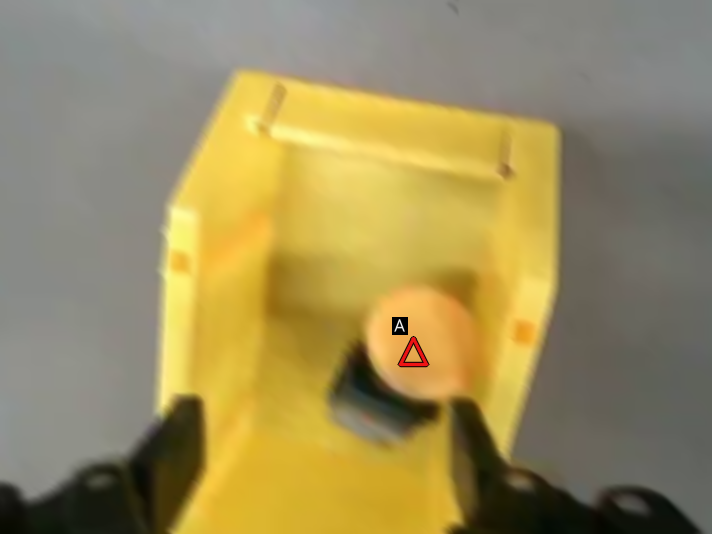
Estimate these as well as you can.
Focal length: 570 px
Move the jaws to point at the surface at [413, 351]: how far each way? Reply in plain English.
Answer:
Adjust 2.7 cm to the right and 0.4 cm up.
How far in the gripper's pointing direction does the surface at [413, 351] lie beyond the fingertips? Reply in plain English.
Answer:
Something like 4.4 cm.
